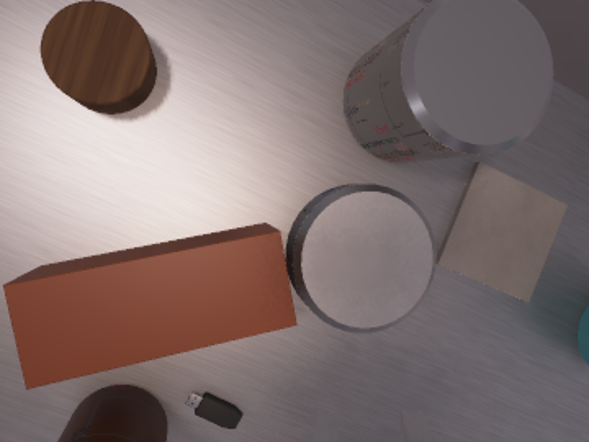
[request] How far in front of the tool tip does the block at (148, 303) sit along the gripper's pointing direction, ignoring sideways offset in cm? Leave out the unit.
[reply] 10.9
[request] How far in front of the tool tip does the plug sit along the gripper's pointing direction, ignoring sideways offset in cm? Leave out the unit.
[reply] 15.9
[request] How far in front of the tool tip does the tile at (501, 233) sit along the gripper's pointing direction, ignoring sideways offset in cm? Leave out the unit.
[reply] 21.4
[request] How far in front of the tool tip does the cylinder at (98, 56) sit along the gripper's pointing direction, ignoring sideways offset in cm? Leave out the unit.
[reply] 13.8
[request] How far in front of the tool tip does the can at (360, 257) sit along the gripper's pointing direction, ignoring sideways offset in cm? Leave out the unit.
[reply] 16.1
